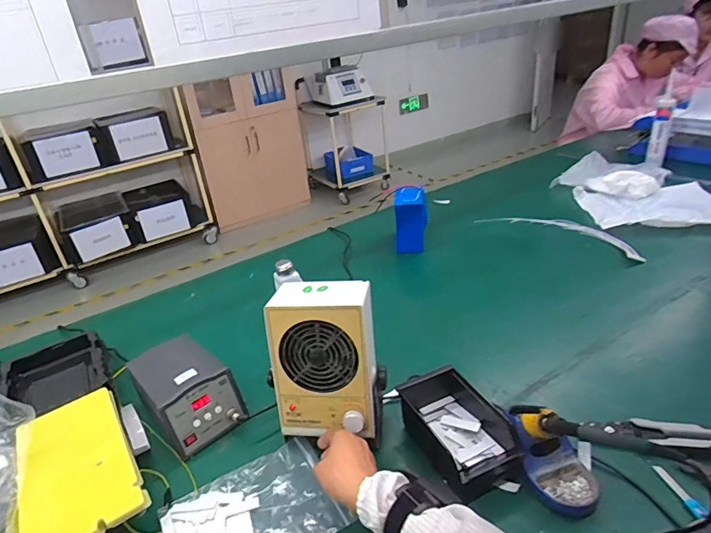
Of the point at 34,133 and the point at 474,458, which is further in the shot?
the point at 34,133

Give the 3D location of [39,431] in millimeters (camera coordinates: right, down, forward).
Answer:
(-454, 237, 622)

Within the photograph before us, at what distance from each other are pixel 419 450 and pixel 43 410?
65.5 cm

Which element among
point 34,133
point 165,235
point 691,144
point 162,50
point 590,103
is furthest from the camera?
point 165,235

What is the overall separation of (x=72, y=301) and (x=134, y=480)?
2.33 m

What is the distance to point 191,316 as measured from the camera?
1121mm

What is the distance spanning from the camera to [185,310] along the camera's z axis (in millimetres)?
1119

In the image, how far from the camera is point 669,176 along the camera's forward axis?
1.49 meters

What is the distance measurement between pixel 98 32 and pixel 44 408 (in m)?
0.66

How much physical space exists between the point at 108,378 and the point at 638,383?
923 mm

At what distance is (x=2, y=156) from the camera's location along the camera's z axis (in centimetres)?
214.3

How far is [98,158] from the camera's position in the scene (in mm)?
2374

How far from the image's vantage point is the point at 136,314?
3.549 feet

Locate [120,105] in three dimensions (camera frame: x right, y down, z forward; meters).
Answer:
(-1.289, -0.881, 2.403)

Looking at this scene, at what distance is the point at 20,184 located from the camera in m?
2.22

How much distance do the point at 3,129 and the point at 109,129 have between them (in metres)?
0.47

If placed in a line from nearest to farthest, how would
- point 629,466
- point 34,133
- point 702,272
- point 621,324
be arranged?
1. point 629,466
2. point 621,324
3. point 702,272
4. point 34,133

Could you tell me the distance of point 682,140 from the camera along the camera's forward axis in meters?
1.61

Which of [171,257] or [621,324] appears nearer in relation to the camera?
[621,324]

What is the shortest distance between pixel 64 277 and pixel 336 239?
76.79 inches

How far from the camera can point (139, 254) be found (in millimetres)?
2595

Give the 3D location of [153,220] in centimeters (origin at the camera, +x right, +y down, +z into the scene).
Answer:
(-117.9, -26.9, 256.2)
